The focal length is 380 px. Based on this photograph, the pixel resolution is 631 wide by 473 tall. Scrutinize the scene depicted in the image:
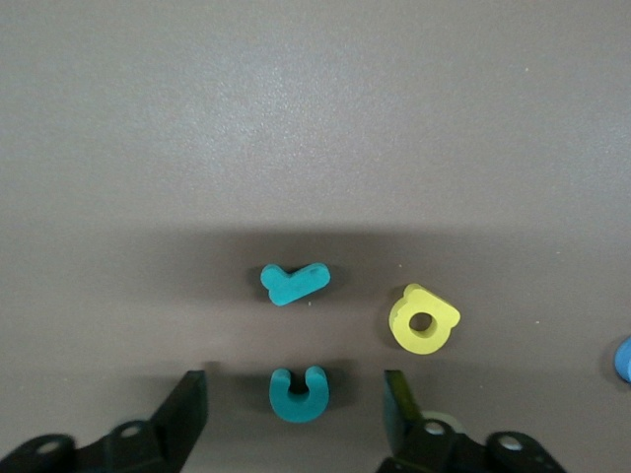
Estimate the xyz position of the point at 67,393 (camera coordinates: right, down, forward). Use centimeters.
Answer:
(-10.7, 6.5, 16.1)

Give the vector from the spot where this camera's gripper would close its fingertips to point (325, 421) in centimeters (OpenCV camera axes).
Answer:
(1.4, 1.7, 0.3)

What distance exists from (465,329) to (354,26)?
0.434ft

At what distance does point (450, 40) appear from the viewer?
0.148 meters

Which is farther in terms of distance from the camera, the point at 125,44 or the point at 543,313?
the point at 543,313

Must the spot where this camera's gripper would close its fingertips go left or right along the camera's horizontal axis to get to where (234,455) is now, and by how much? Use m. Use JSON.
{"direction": "left", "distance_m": 0.027}

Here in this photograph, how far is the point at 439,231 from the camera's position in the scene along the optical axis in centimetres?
15.8

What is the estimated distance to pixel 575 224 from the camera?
16.0cm

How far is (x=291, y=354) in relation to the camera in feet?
0.533

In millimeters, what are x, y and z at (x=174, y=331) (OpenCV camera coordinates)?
(-60, 38, 159)

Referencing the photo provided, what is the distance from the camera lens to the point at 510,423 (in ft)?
0.560

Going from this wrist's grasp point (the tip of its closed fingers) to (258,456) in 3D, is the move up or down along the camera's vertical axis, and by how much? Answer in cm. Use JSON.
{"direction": "down", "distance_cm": 3.3}

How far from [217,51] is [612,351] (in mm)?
210

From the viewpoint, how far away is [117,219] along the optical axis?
0.500 feet

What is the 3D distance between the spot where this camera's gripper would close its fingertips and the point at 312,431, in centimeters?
2.3

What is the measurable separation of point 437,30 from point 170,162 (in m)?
0.117

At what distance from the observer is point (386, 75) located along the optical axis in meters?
0.149

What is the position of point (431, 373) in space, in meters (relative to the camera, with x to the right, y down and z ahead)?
(0.049, 0.058, 0.166)

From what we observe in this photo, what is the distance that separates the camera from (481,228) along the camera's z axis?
0.158 metres

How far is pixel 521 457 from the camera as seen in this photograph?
0.312 feet

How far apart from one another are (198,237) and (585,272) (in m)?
0.164

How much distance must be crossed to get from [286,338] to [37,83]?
139 millimetres

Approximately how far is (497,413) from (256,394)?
0.353 ft
